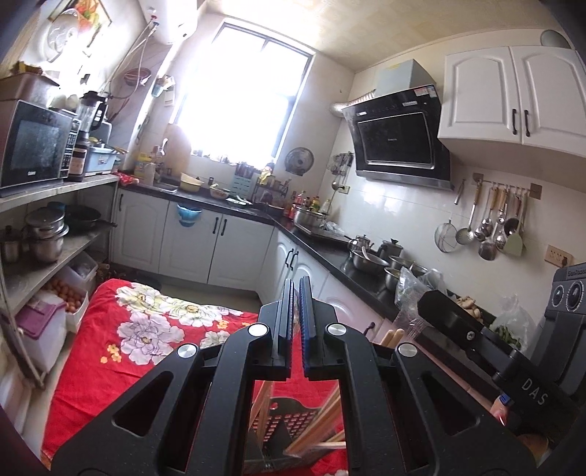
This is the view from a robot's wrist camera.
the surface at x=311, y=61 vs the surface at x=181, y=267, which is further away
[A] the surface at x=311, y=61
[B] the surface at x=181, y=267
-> A
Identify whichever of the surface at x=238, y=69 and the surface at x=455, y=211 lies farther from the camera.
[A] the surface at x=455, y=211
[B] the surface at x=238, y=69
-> B
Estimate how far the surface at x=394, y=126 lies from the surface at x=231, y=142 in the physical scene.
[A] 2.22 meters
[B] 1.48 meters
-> B
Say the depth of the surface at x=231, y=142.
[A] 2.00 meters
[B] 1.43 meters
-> A
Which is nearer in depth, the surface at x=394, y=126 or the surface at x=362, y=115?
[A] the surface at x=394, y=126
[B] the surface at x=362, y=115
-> A
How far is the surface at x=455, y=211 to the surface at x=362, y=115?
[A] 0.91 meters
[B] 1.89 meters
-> A
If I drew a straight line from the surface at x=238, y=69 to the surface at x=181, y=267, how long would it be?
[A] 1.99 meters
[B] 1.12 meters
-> A
